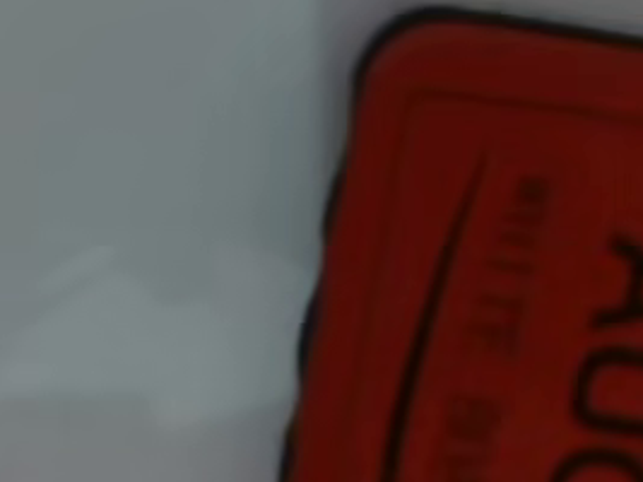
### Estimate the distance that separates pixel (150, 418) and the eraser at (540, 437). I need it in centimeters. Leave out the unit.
5.2

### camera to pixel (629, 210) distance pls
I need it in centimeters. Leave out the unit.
16.7

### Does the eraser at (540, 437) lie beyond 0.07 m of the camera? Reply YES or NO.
YES

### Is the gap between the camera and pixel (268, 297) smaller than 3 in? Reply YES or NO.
NO

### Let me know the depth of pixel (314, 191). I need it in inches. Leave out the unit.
7.3

